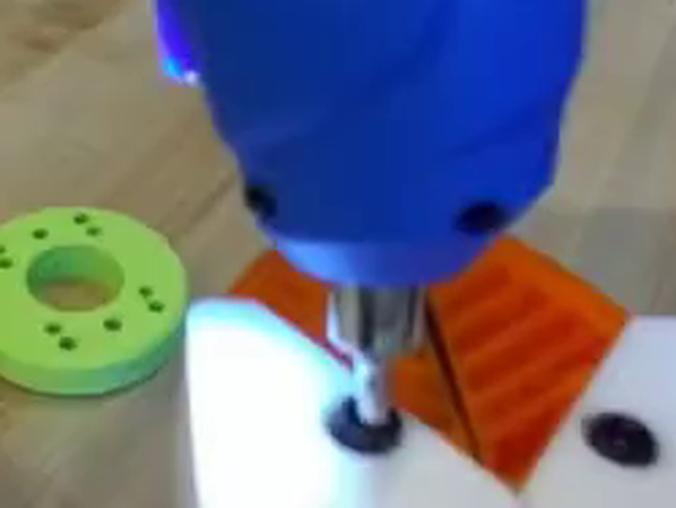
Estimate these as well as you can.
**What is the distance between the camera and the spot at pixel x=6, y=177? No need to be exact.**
About 44 centimeters

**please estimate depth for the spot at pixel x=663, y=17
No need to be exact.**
About 67 centimeters

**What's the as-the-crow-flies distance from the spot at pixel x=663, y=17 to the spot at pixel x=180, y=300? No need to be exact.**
About 43 centimeters

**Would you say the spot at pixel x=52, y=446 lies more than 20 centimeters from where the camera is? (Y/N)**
Y

